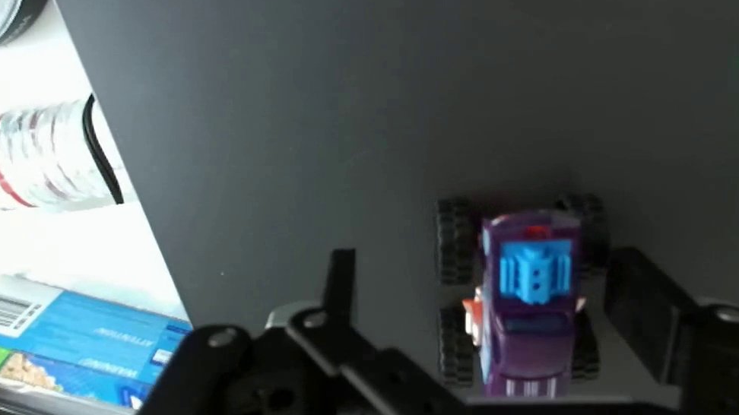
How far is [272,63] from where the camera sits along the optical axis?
0.590 feet

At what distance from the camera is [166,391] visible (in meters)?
0.10

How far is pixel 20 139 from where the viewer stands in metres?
0.36

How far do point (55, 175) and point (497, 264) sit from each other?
1.026ft

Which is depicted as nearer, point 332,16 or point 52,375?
point 332,16

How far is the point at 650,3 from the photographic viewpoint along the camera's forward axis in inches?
6.46

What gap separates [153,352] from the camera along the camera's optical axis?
1.378 ft

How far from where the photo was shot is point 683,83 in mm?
171

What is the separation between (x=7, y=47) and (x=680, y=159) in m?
0.41

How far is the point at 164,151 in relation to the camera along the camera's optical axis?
0.637 ft

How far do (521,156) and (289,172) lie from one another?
0.08m

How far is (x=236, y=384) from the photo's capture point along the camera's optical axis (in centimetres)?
10.6

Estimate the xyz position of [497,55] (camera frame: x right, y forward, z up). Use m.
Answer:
(0.040, 0.173, 0.047)

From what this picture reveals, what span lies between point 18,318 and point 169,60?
31.8cm

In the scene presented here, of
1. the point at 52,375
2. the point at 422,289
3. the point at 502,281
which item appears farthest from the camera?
the point at 52,375

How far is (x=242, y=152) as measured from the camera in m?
0.19

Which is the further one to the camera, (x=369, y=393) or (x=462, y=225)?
(x=462, y=225)

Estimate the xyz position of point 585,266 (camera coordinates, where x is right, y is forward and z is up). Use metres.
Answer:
(0.068, 0.173, -0.018)

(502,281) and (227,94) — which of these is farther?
(227,94)

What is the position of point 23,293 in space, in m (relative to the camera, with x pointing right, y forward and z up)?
(-0.263, 0.429, -0.065)

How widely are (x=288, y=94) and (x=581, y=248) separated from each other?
0.10 meters

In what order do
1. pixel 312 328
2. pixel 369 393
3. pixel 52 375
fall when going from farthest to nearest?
1. pixel 52 375
2. pixel 312 328
3. pixel 369 393

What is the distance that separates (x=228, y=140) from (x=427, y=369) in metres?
0.11
